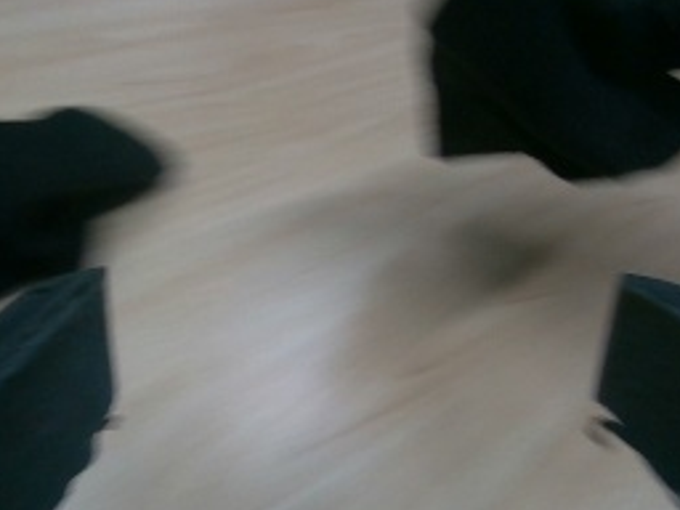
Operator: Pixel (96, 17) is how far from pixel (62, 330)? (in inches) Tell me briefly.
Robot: Straight line: 14.4 inches.
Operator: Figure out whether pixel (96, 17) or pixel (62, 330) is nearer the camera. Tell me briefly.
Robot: Should be pixel (62, 330).
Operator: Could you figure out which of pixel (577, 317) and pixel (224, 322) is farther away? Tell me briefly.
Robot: Pixel (577, 317) is more distant.
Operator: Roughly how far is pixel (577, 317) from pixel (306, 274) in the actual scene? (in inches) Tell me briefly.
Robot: roughly 4.4 inches
